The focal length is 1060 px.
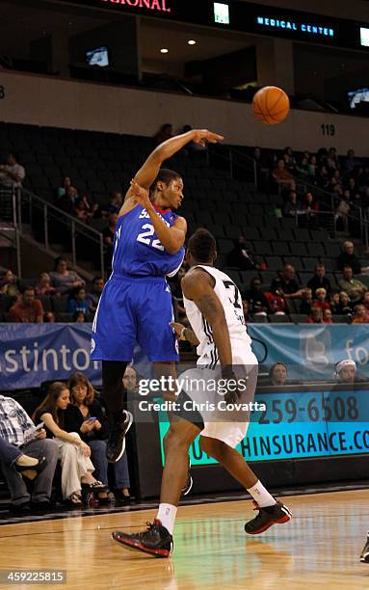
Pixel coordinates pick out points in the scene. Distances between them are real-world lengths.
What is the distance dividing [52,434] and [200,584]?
18.4 feet

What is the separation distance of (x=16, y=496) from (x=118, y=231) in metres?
3.75

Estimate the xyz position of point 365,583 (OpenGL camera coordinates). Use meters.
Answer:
(0.83, -1.32, -4.85)

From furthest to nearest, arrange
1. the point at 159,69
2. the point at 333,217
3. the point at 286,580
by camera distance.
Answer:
the point at 159,69, the point at 333,217, the point at 286,580

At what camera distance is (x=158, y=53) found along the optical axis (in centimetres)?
3145

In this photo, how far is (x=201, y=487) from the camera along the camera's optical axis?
35.7ft

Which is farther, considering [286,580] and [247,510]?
[247,510]

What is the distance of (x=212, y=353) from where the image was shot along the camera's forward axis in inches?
247

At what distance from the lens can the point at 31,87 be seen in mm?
23828

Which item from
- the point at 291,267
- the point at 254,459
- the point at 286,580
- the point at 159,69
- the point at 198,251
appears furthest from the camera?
the point at 159,69

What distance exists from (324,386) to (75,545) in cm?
573

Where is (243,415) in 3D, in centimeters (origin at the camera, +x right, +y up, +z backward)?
(35, -72, -634)

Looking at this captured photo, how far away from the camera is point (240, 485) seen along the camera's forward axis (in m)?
11.3

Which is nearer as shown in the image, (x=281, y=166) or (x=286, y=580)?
(x=286, y=580)

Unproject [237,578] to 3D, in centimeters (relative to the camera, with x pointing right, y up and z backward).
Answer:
(26, -140, -523)

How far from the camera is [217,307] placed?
6207mm

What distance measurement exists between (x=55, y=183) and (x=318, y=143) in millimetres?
10601

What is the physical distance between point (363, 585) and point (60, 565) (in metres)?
1.91

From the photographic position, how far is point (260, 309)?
17.3 metres

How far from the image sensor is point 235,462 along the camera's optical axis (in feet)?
22.1

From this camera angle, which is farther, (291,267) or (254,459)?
(291,267)

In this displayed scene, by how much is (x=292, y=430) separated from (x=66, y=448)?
2775 mm

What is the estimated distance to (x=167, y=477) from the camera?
6.04m
